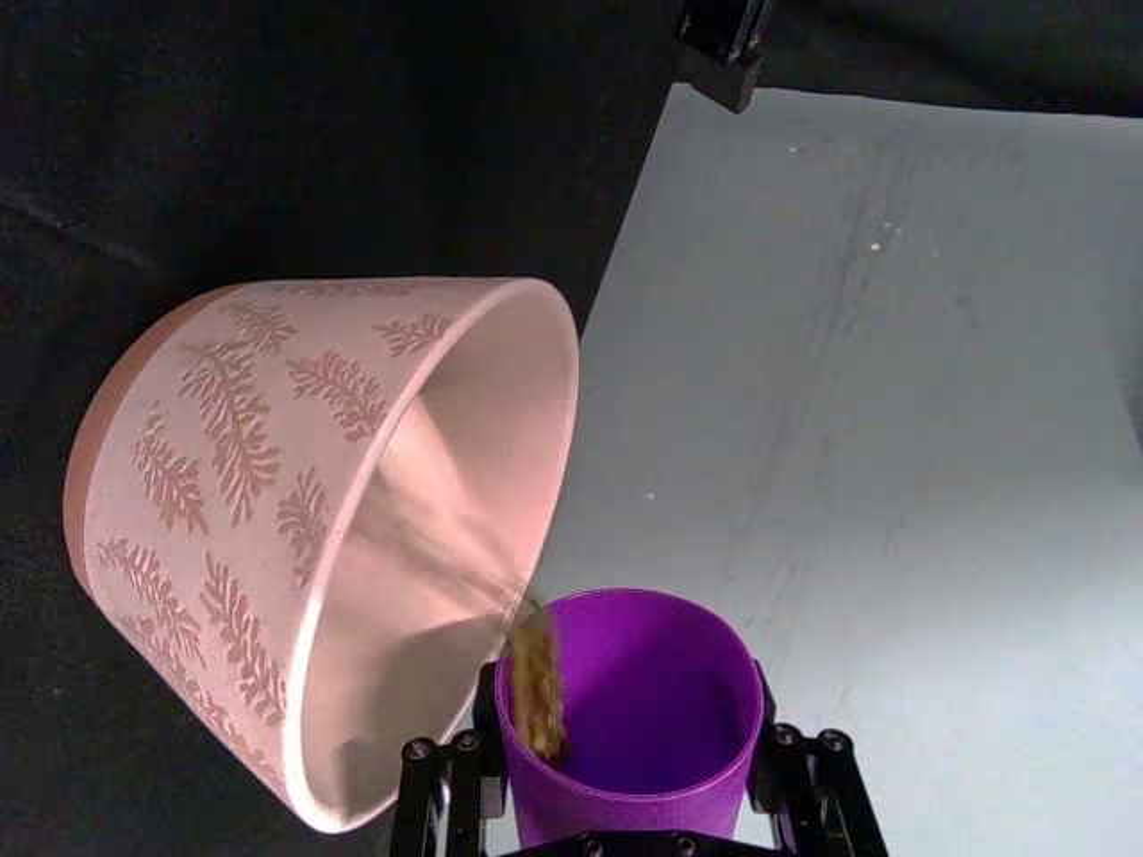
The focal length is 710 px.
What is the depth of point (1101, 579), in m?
0.64
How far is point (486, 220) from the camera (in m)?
0.30
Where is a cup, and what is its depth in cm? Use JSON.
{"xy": [315, 468], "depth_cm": 11.9}
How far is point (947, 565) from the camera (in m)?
0.67
